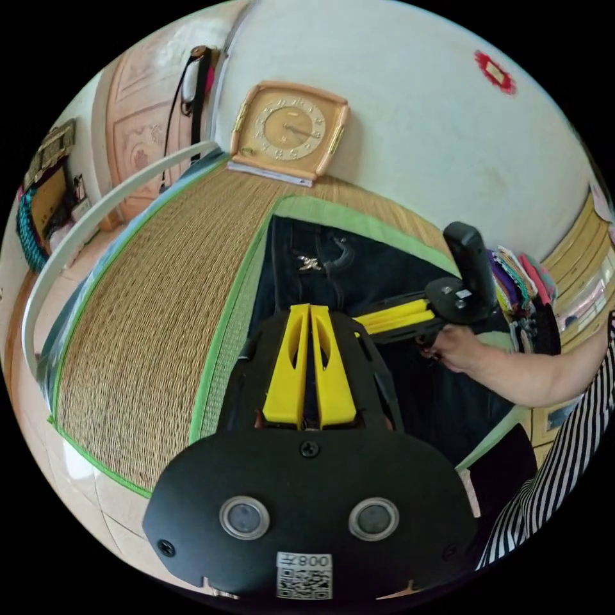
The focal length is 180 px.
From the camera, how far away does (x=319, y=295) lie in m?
0.248

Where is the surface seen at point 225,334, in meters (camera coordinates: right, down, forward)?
(-0.100, 0.024, 0.195)

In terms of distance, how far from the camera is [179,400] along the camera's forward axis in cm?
14.5

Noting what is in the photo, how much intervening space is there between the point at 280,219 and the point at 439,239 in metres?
0.671

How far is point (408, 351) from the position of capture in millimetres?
245

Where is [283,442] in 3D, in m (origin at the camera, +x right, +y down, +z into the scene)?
(-0.009, 0.041, 0.048)

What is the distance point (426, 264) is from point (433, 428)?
38.5 cm

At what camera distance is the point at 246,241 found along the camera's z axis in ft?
0.912

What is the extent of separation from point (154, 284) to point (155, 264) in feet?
0.126

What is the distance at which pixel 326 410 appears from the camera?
6.3cm

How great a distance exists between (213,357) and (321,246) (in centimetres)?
24.3

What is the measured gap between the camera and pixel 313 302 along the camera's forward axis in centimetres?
23.9

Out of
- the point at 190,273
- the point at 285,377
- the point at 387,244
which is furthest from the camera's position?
the point at 387,244

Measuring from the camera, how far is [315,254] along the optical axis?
290mm

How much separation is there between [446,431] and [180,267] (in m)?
0.474

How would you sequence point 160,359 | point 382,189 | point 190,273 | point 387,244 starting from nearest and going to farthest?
1. point 160,359
2. point 190,273
3. point 387,244
4. point 382,189

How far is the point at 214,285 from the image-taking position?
223 mm

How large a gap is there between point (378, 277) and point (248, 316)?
0.232 m

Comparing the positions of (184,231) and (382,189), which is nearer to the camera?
(184,231)

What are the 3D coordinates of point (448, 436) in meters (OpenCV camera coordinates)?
(0.211, 0.190, 0.189)

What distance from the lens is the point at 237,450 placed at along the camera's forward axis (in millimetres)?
45

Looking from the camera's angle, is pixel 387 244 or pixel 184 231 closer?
pixel 184 231

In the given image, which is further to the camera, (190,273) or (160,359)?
(190,273)
